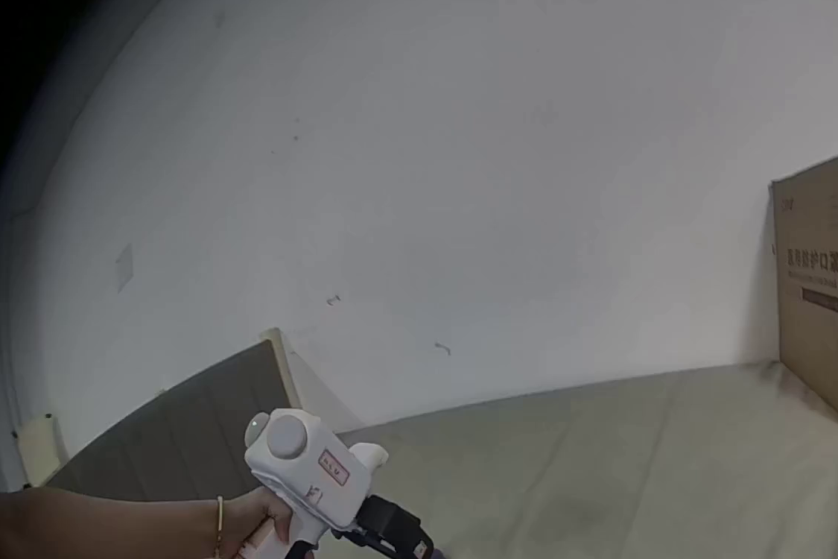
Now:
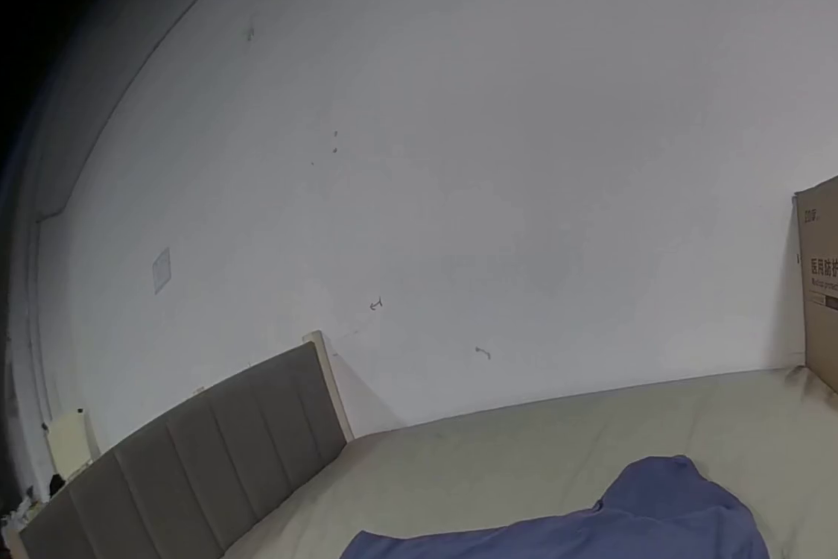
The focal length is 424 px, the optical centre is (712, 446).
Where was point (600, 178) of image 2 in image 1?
[569, 163]
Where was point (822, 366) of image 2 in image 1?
[798, 362]
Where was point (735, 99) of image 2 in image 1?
[713, 83]
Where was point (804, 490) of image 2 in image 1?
[783, 497]
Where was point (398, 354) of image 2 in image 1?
[358, 349]
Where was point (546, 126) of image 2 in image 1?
[514, 109]
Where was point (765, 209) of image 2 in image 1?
[741, 197]
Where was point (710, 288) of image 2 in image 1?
[681, 279]
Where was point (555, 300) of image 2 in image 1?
[519, 292]
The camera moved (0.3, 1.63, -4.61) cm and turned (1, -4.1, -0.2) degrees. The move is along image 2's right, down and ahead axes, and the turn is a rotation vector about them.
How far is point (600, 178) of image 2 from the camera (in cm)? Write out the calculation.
In image 1: (569, 163)
Lens distortion: too large to triangulate
Depth by eye ≈ 93.5 cm
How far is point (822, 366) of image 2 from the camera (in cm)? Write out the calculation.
In image 1: (798, 362)
Lens distortion: small
With the camera's turn undone = (798, 362) rotated by (-1, 4.1, 0.2) degrees = (830, 369)
Shift in x = 830 - 822 = 8 px, too small to triangulate
Depth by eye ≈ 107.1 cm
